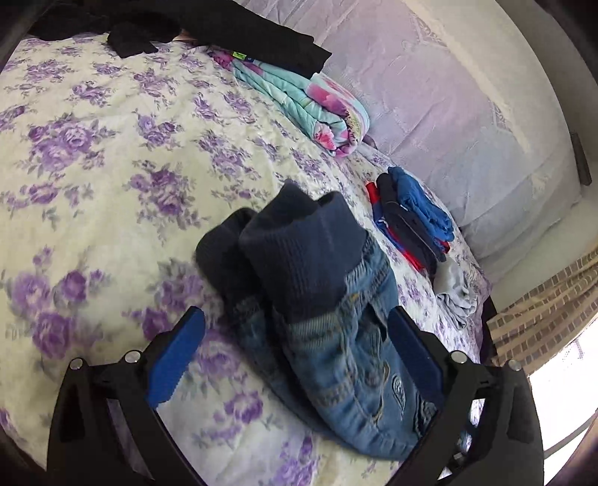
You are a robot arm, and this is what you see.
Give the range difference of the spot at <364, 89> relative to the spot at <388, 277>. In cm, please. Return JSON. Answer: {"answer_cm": 48.9}
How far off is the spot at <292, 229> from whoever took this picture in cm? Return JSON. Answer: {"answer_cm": 9.1}
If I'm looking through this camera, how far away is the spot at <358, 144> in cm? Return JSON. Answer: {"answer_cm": 44.2}
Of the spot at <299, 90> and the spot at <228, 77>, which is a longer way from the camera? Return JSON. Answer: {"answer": "spot at <299, 90>"}
